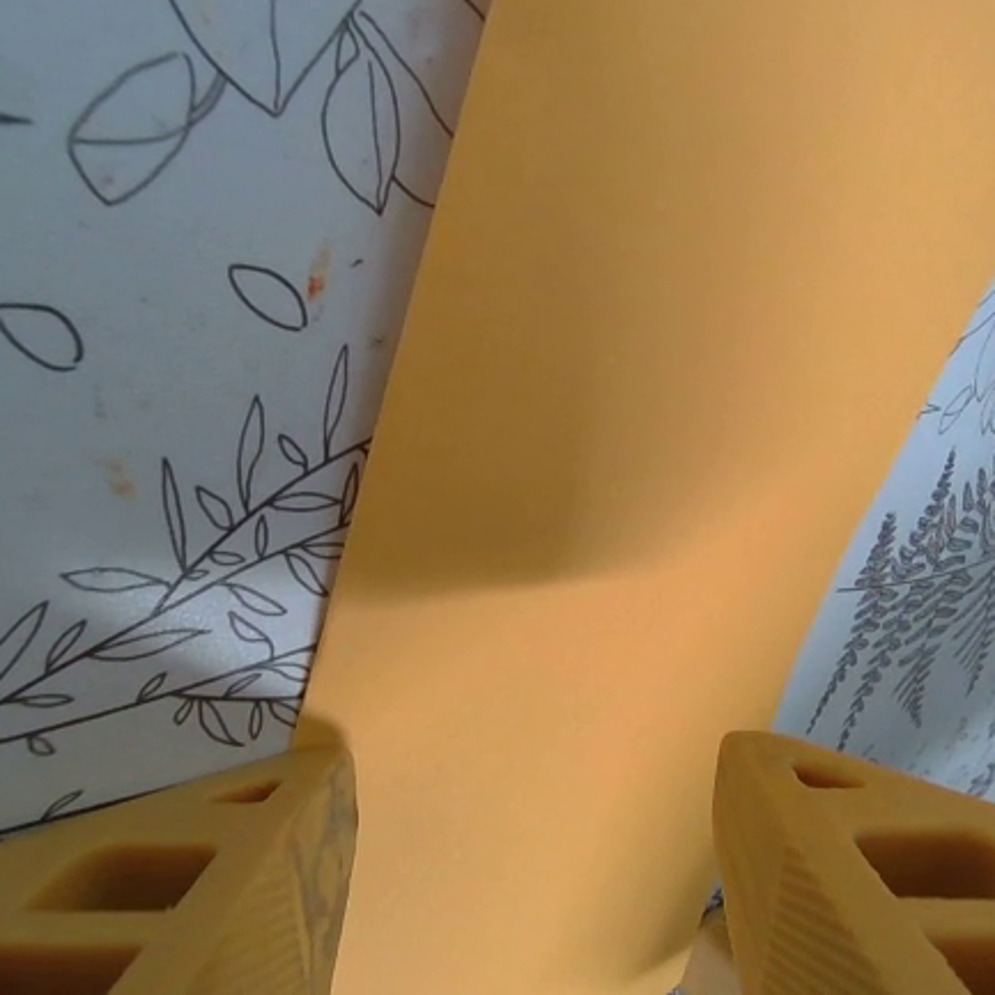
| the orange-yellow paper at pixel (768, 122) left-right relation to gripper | right |
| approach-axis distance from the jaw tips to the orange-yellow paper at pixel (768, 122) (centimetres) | 2.8 |
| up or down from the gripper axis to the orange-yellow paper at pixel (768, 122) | up |
